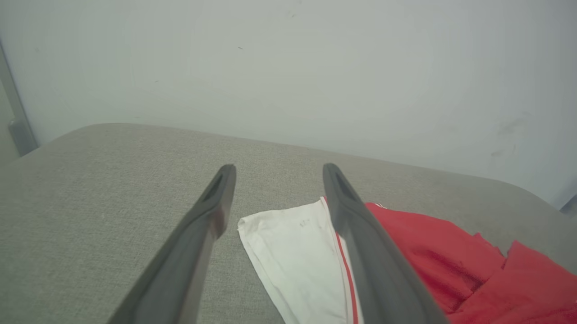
how far is the surface at (486,108) from the surface at (409,128) in real life
I need it in metres. Digits only. 0.235
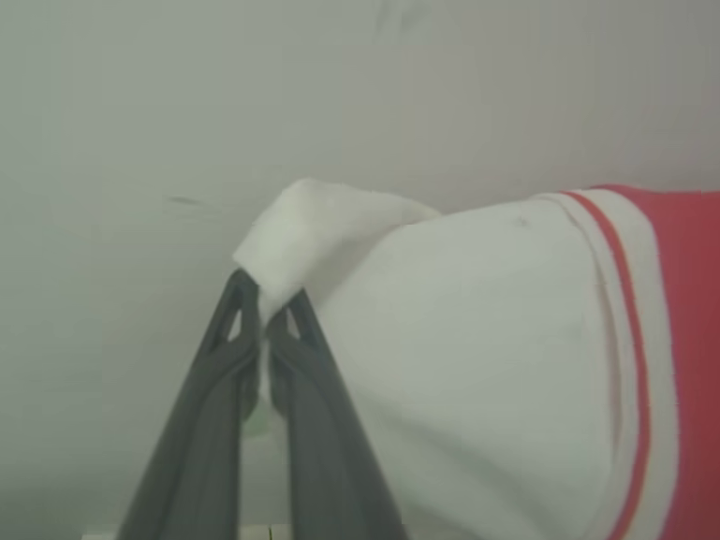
how far is the surface at (424,84) from the surface at (65,51) in real life
I need it in metres. Digits only. 0.186
